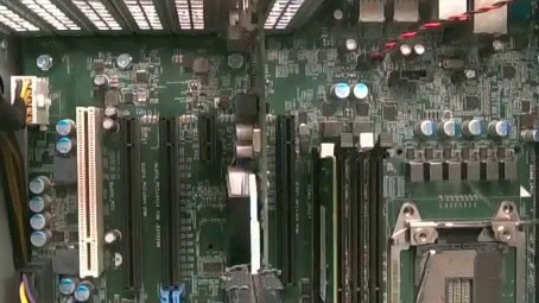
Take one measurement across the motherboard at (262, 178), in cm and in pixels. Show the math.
Physical span ≈ 27.5 cm
Edge pixels: (30, 173), (536, 185)
Span in pixels = √((536 - 30)² + (185 - 173)²) = 506 px
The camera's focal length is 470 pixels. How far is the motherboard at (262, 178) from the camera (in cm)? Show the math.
Distance from the camera = focal length × physical span / span in pixels = 470 × 27.5 / 506 = 25.5 cm
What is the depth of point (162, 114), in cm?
24.8
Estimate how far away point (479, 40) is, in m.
0.24
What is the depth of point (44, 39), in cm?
24.4
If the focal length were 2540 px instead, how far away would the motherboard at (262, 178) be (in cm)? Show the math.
Distance from the camera = focal length × physical span / span in pixels = 2540 × 27.5 / 506 = 138.0 cm
